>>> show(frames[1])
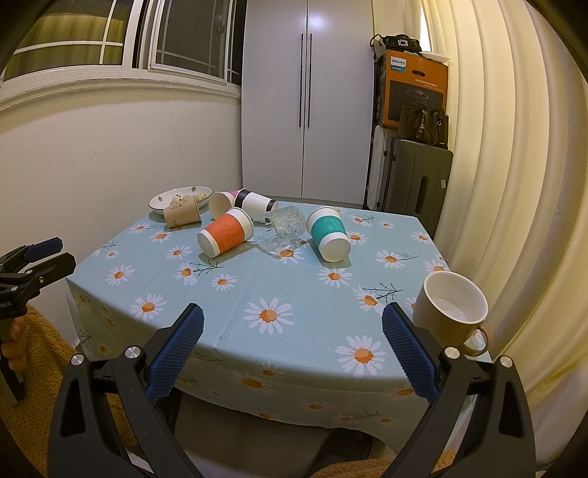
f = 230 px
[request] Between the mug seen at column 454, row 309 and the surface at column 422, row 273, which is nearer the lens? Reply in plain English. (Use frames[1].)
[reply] Between the surface at column 422, row 273 and the mug seen at column 454, row 309, the one closer to the camera is the mug seen at column 454, row 309.
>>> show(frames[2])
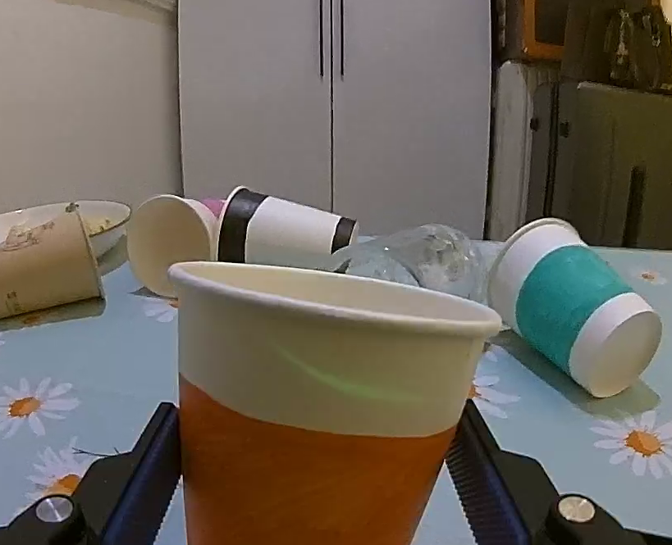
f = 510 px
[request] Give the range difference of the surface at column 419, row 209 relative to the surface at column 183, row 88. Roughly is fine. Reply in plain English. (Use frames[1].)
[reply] Relative to the surface at column 183, row 88, the surface at column 419, row 209 is further back by 0.27 m.
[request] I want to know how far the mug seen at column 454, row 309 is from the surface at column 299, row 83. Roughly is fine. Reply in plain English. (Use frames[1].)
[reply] The surface at column 299, row 83 lies at a distance from the mug seen at column 454, row 309 of about 1.71 m.
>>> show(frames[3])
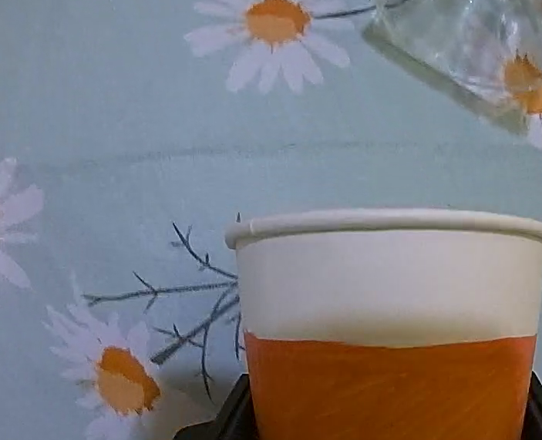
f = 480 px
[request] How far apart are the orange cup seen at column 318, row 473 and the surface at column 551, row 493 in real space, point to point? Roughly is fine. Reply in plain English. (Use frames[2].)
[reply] The orange cup seen at column 318, row 473 and the surface at column 551, row 493 sit about 0.04 m from each other.
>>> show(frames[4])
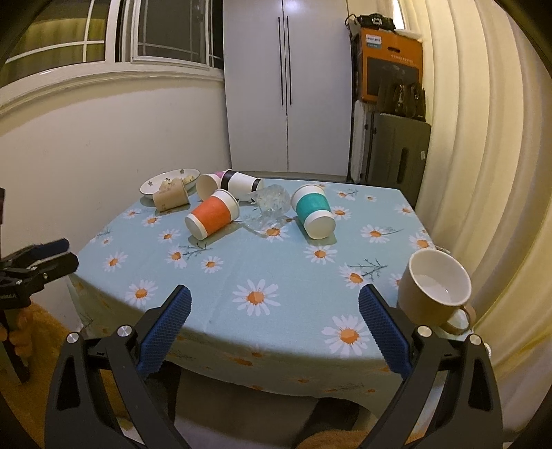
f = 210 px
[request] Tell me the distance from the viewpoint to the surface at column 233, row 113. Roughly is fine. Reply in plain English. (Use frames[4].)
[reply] The surface at column 233, row 113 lies at roughly 1.56 m from the camera.
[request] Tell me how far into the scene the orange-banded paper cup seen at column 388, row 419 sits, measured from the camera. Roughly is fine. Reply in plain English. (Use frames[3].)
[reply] The picture puts the orange-banded paper cup seen at column 388, row 419 at a depth of 0.08 m.
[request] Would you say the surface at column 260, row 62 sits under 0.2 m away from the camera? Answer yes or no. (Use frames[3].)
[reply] yes
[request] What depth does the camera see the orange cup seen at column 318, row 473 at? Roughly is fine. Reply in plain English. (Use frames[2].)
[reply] Measured from the camera, the orange cup seen at column 318, row 473 is 0.09 m away.
